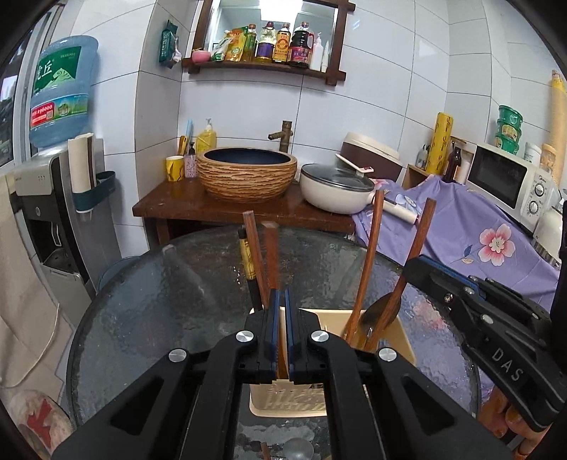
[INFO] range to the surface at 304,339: 0.079 m
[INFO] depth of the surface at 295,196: 0.860 m
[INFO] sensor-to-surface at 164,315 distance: 0.319 m
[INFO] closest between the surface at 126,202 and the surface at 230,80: the surface at 126,202
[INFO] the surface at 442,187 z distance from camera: 0.807 m
